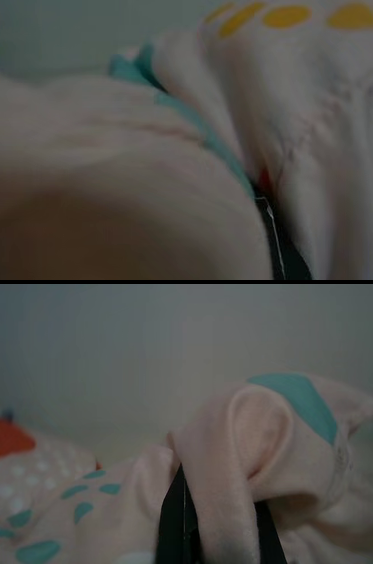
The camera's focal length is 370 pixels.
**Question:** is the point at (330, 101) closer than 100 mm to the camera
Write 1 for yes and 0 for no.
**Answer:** 1

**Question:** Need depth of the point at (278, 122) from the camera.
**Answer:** 80 mm

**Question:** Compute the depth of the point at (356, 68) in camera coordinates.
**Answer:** 82 mm

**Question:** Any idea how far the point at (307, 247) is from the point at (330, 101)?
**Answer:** 32 mm

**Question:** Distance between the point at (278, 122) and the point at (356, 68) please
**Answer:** 22 mm

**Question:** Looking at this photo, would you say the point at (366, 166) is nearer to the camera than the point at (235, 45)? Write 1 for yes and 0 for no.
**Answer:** 1

